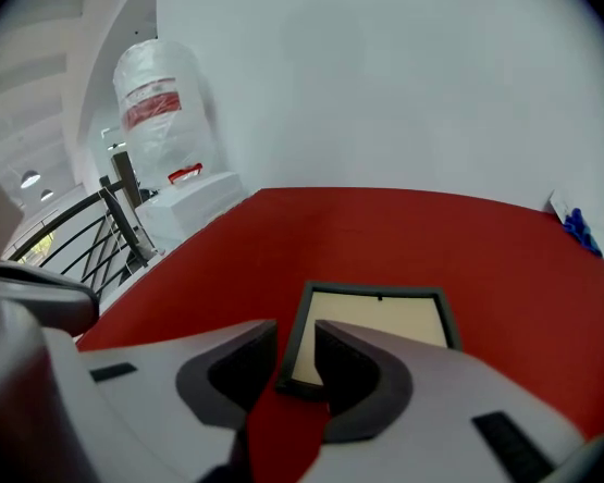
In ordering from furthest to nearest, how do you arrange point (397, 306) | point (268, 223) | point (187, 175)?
point (187, 175) → point (268, 223) → point (397, 306)

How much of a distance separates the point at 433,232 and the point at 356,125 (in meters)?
0.330

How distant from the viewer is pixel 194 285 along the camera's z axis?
211 mm

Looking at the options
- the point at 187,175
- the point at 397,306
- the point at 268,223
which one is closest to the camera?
the point at 397,306

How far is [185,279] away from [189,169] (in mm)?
348

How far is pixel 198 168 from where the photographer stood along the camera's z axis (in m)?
0.413

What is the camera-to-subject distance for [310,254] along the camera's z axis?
0.804ft

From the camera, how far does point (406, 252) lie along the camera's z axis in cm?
21.9

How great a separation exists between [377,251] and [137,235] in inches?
150.31

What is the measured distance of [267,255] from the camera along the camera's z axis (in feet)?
0.833

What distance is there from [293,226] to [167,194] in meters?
0.406

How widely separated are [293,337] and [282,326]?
0.024 m

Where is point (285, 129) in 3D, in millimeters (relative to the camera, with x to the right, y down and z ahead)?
(-45, -340, 442)

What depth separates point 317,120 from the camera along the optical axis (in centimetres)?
40.1

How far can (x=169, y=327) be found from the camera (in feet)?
0.498

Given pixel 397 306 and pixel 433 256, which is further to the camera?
pixel 433 256

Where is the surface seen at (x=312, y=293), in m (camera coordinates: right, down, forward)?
(0.012, 0.056, 0.175)

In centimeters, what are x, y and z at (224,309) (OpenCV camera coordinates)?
(-9.1, 8.2, 17.5)

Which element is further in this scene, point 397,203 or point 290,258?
point 397,203

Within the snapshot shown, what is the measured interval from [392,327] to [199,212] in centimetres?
47.4

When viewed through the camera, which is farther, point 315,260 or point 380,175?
point 380,175

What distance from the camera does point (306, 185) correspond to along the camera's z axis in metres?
0.524

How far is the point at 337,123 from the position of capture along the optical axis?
0.390m
